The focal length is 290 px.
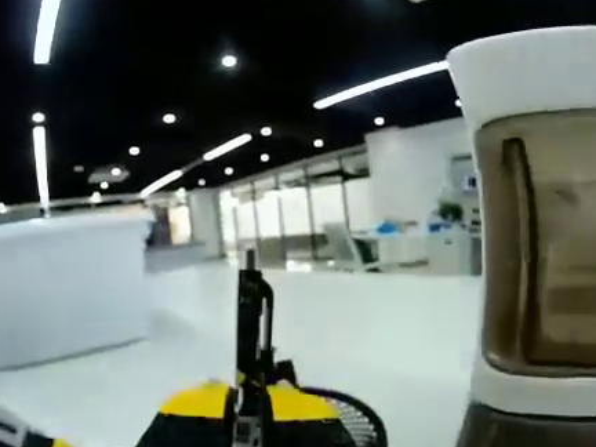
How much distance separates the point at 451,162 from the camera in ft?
13.449

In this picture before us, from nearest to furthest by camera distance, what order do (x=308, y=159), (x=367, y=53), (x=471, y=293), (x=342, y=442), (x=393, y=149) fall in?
(x=342, y=442) → (x=471, y=293) → (x=367, y=53) → (x=393, y=149) → (x=308, y=159)

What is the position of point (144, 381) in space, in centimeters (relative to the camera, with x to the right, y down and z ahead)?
(-20.0, 21.1, 30.9)

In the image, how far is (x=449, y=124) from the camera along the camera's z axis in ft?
13.371

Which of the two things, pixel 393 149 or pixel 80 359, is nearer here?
pixel 80 359

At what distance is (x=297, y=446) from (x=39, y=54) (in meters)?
2.731

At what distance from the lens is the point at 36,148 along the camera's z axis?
2903 millimetres

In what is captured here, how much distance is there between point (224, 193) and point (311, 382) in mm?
5249

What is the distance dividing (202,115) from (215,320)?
3579 mm

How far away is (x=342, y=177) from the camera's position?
5143mm

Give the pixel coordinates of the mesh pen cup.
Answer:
[341,422]

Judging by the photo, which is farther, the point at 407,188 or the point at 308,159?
the point at 308,159

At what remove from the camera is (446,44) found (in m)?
2.367

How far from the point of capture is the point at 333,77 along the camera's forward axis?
10.246ft

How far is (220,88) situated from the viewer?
10.031 feet

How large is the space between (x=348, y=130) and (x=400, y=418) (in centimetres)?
480.4

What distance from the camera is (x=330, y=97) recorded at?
3.528 meters

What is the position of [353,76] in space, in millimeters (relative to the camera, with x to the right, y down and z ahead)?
(706, -1727, 3108)
